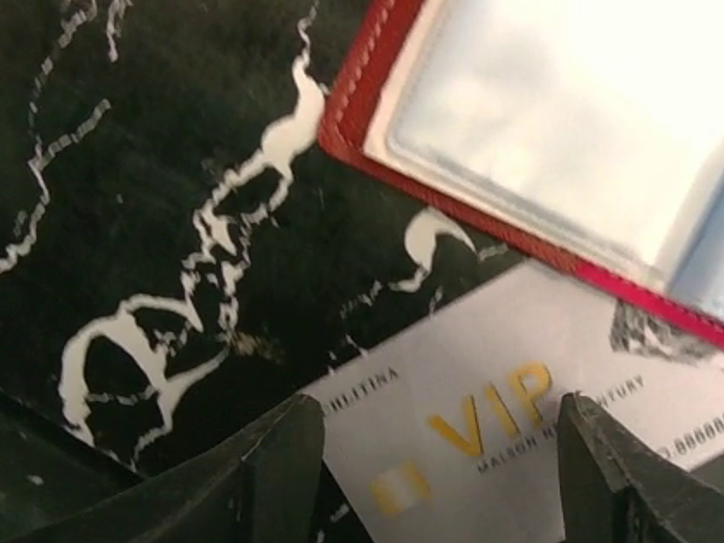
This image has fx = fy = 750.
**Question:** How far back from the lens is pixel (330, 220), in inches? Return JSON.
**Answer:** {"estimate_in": 6.0}

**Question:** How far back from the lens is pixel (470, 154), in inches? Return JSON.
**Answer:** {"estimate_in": 5.4}

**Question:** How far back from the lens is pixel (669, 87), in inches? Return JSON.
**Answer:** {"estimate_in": 5.2}

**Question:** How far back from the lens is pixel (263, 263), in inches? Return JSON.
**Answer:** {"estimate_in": 6.1}

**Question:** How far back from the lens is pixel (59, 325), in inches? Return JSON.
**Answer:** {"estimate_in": 6.4}

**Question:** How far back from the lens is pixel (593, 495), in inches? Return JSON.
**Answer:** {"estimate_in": 3.8}

